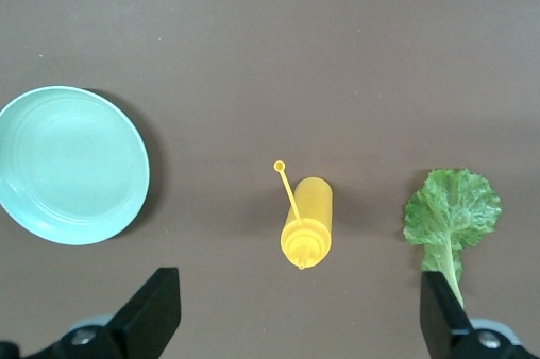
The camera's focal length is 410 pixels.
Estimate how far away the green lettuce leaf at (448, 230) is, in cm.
52.0
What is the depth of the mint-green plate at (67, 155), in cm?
52.0
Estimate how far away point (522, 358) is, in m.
0.102
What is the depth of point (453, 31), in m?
0.485
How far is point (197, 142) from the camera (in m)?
0.513
